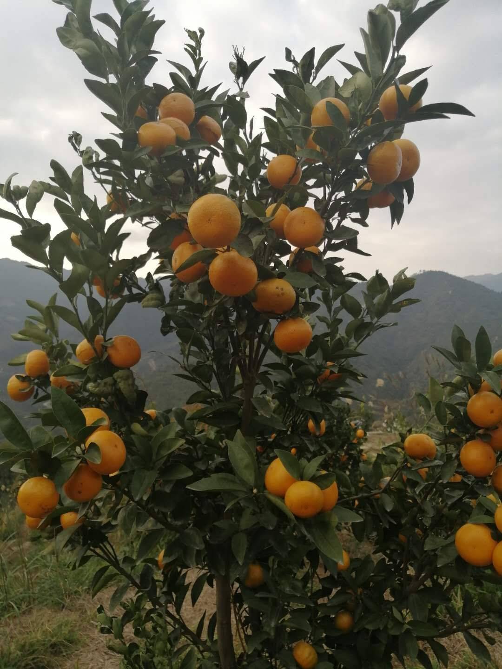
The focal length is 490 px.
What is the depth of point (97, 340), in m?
0.773
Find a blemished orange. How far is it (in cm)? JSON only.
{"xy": [214, 220], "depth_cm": 61.8}
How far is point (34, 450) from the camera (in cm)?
60.9
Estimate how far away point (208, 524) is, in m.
0.833
